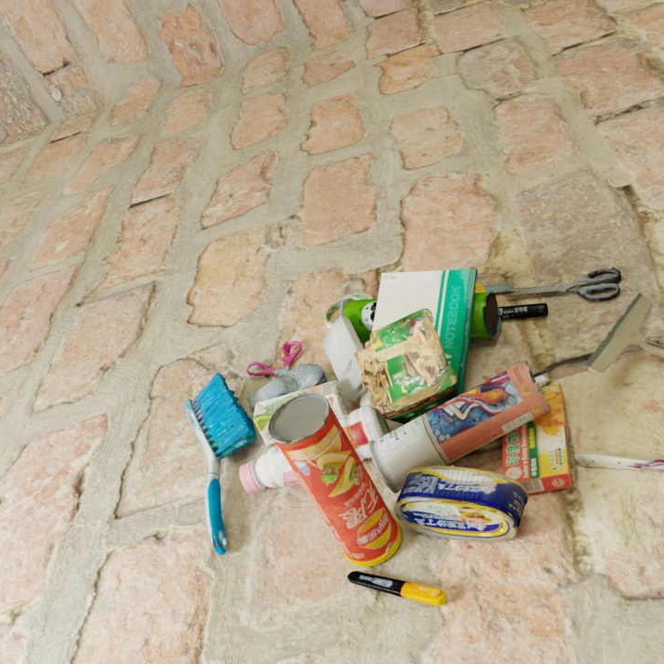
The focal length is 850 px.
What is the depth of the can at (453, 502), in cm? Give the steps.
Edges: (397, 495), (524, 512)
Actual span across the line of sight ~ 14.2 cm
Apparent span = sqrt((524 - 397)**2 + (512 - 495)**2) = 128 px
Distance = focal length * actual span / apparent span = 850 * 14.2 / 128 = 94.3 cm
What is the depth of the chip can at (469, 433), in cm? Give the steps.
Edges: (377, 470), (536, 386)
Actual span across the line of sight ~ 21.6 cm
Apparent span = sqrt((536 - 377)**2 + (470 - 386)**2) = 180 px
Distance = focal length * actual span / apparent span = 850 * 21.6 / 180 = 102.0 cm
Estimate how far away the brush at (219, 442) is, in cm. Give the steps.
Edges: (194, 397), (225, 551)
Actual span across the line of sight ~ 21.4 cm
Apparent span = sqrt((225 - 194)**2 + (551 - 397)**2) = 157 px
Distance = focal length * actual span / apparent span = 850 * 21.4 / 157 = 115.9 cm
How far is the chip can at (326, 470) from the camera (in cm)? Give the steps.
Edges: (288, 400), (382, 562)
Actual span across the line of sight ~ 20.4 cm
Apparent span = sqrt((382 - 288)**2 + (562 - 400)**2) = 187 px
Distance = focal length * actual span / apparent span = 850 * 20.4 / 187 = 92.7 cm
